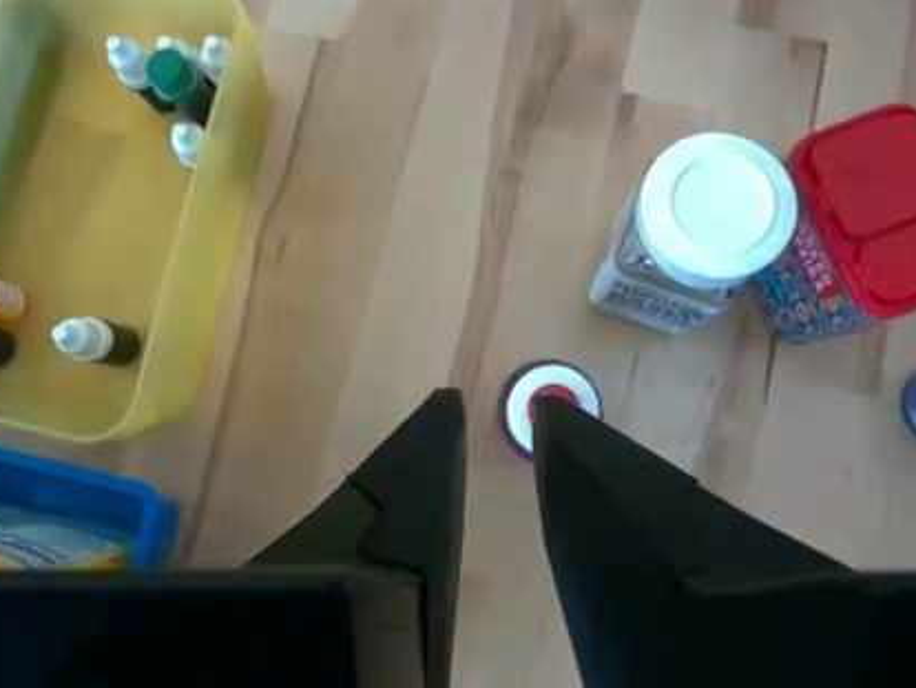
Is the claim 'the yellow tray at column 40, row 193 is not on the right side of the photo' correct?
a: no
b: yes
b
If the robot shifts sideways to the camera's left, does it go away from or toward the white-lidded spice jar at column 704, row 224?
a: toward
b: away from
b
